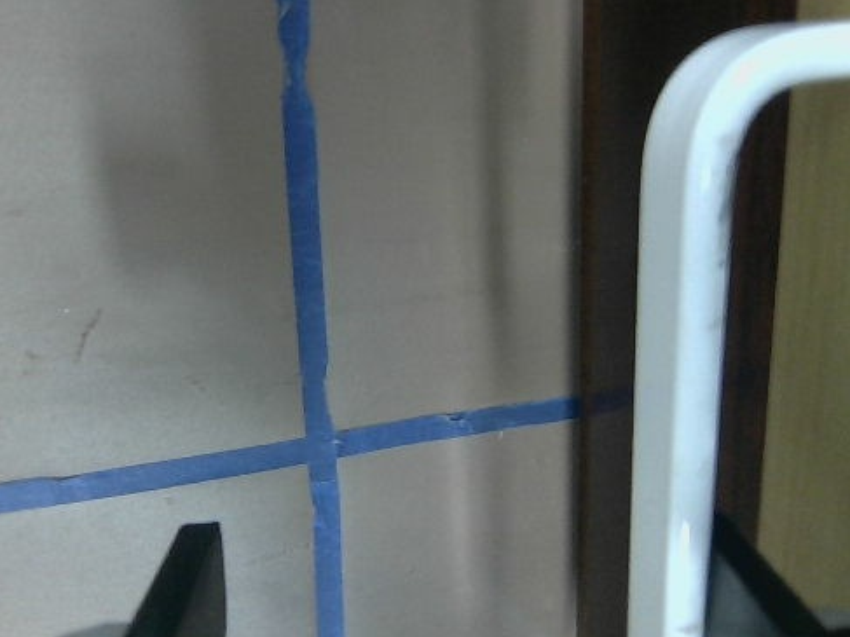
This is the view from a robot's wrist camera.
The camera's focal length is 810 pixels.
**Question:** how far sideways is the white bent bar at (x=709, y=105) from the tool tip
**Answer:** Right 0.04m

